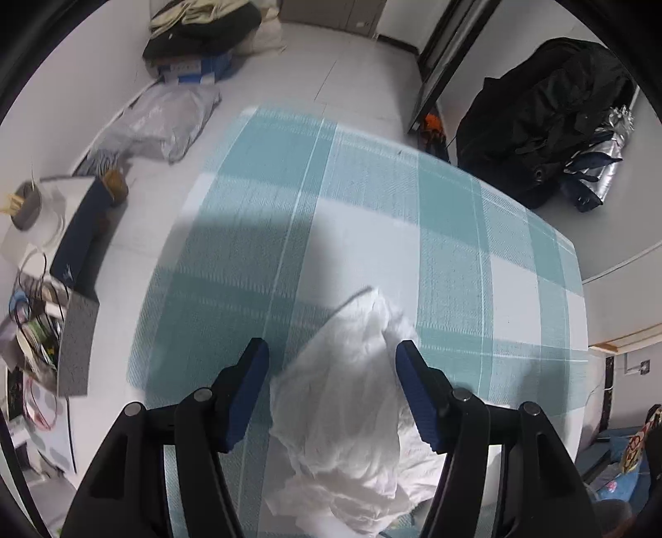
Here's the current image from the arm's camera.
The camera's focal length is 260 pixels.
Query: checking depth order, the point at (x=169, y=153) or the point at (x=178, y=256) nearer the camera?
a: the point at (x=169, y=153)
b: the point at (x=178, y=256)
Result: b: the point at (x=178, y=256)
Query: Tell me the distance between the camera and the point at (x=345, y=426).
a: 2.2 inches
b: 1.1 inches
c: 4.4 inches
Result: c: 4.4 inches
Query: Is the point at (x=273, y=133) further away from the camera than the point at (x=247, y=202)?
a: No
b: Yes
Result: b: Yes
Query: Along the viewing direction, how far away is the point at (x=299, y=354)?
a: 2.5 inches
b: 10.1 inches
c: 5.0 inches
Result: c: 5.0 inches
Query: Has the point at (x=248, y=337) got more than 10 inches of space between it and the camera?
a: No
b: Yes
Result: a: No
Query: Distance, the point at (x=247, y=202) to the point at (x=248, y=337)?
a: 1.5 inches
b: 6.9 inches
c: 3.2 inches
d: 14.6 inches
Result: c: 3.2 inches
